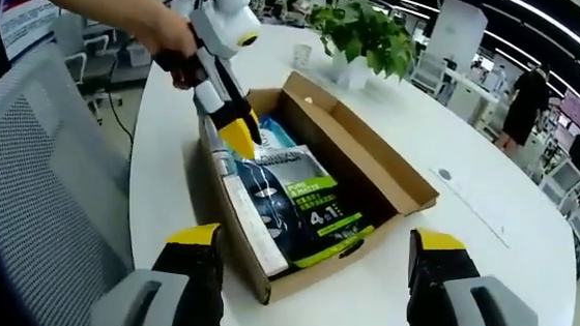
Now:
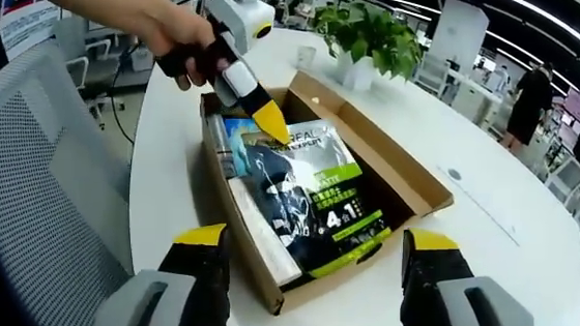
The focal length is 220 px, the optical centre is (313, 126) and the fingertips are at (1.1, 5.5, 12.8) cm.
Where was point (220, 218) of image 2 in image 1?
[215, 214]
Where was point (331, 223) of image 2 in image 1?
[315, 221]
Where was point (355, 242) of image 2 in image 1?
[339, 237]
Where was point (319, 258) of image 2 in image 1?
[304, 251]
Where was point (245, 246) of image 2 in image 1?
[238, 239]
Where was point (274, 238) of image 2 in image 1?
[264, 232]
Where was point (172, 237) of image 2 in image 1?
[166, 237]
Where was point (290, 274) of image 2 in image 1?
[278, 266]
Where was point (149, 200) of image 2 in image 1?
[148, 195]
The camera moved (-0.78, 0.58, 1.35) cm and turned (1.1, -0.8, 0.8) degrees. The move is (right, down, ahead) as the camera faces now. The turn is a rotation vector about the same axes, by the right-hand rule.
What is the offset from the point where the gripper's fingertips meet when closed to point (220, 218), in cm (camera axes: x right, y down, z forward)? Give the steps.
Match in image 1: (215, 214)
Lens distortion: too large to triangulate
Estimated depth ≈ 22.9 cm
Right of the camera ≈ -11.2 cm
Down from the camera ≈ 11.1 cm
Offset = (right, down, depth) − fingertips = (-11.2, 11.1, 22.9) − (1.1, 5.5, 12.8) = (-12.3, 5.6, 10.1) cm
Between the fingers? no
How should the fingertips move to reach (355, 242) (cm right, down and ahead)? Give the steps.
Match in image 1: (339, 237)
Lens distortion: too large to triangulate
Estimated depth ≈ 18.4 cm
Right of the camera ≈ 4.0 cm
Down from the camera ≈ 11.0 cm
Offset = (right, down, depth) − fingertips = (4.0, 11.0, 18.4) − (1.1, 5.5, 12.8) = (2.9, 5.5, 5.6) cm
Between the fingers? no
